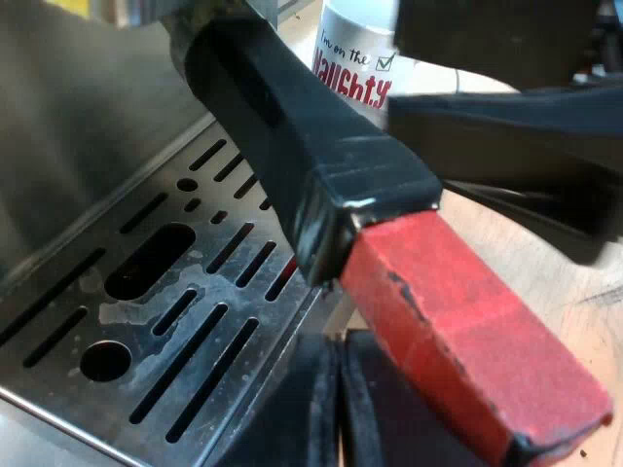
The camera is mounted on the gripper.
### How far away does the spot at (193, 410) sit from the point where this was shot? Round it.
roughly 23 cm

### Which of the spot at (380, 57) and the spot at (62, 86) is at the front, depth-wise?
the spot at (62, 86)

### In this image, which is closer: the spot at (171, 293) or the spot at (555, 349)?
the spot at (555, 349)

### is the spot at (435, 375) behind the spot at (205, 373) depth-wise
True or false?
false

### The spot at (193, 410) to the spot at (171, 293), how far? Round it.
roughly 6 cm

